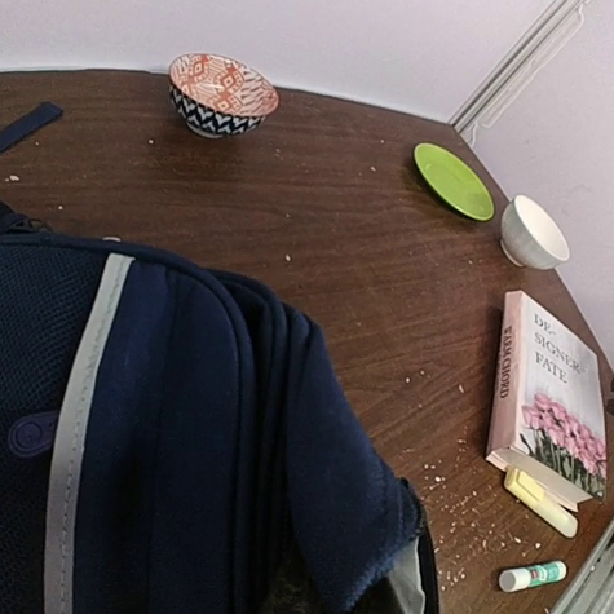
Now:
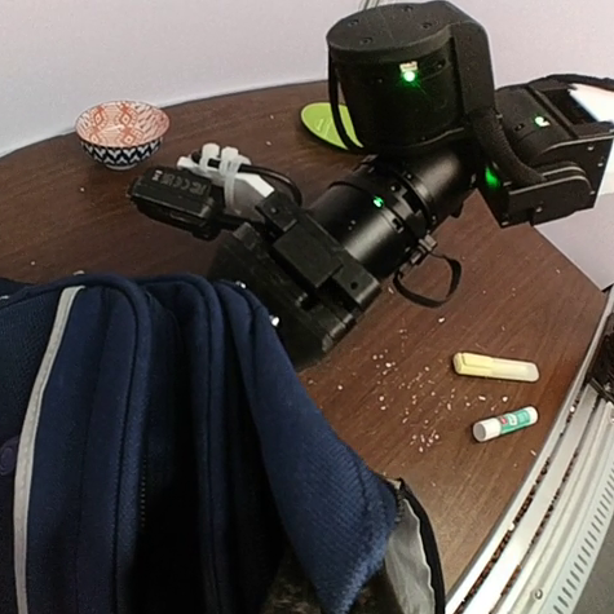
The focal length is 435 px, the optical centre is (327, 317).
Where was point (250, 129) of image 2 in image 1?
[356, 146]
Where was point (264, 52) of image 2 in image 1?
[394, 69]
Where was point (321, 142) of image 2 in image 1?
[427, 189]
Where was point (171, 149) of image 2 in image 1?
[266, 134]
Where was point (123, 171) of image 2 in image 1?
[205, 138]
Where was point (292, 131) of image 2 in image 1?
[400, 165]
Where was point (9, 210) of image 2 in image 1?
[58, 133]
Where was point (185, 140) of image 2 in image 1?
[286, 130]
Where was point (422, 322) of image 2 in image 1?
[482, 436]
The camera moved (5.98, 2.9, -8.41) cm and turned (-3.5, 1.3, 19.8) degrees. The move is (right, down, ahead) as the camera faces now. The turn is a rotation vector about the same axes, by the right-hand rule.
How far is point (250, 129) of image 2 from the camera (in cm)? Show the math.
Match in image 1: (356, 146)
Lens distortion: too large to triangulate
Depth by eye ≈ 62.1 cm
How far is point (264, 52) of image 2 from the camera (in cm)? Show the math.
Match in image 1: (394, 69)
Lens distortion: too large to triangulate
Depth by eye ≈ 68.5 cm
